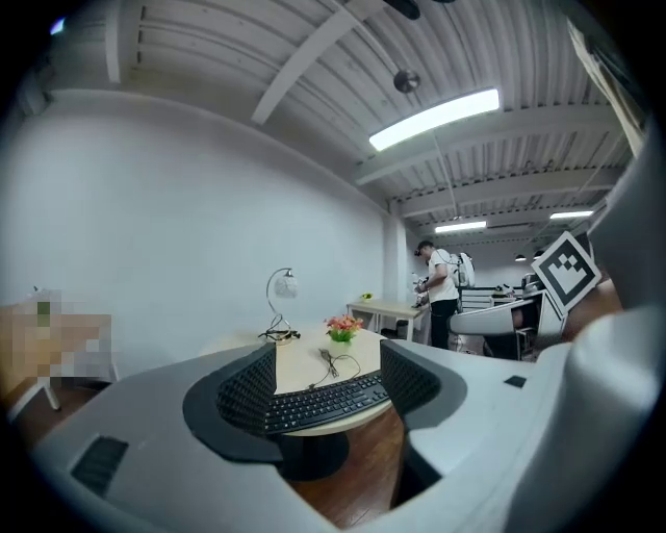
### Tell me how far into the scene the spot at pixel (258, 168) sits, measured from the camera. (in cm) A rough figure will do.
About 139 cm.

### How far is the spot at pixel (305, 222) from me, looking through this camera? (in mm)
Around 1824 mm.

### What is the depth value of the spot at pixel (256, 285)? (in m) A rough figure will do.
Roughly 1.42 m.

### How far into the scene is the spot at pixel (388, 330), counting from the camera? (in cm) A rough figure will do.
318 cm, roughly.

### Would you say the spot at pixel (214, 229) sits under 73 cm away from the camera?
no

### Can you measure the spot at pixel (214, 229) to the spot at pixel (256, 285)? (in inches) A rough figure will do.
Straight line: 25 in.

